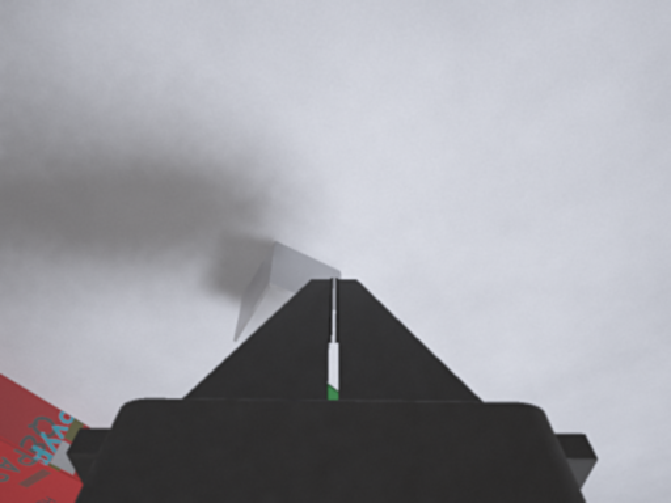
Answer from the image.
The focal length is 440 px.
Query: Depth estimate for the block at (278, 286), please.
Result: 6.1 inches
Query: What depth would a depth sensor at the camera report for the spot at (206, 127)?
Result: 6.1 inches
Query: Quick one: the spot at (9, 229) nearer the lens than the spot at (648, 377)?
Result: yes
